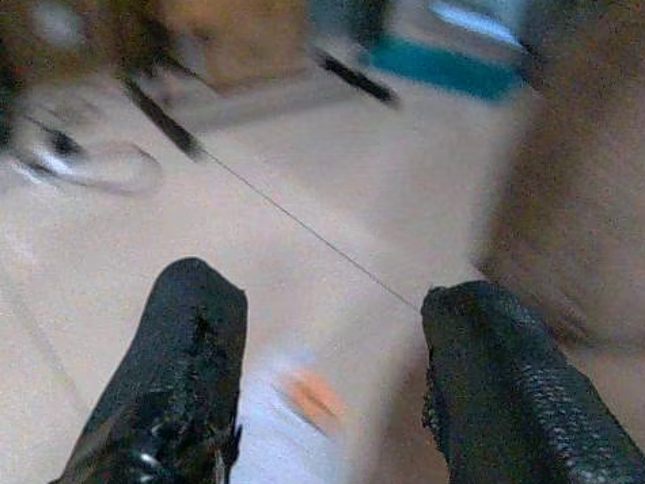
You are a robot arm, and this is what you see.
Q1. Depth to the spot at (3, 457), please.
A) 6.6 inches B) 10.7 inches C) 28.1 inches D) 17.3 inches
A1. C

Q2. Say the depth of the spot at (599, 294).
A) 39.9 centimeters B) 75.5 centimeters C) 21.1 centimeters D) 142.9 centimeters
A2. A

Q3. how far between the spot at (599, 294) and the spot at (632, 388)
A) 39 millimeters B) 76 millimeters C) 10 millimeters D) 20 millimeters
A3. B

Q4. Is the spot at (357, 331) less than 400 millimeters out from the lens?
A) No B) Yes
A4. A

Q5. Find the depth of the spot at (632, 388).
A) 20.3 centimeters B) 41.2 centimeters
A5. B

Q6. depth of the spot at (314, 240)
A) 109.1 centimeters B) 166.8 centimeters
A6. A

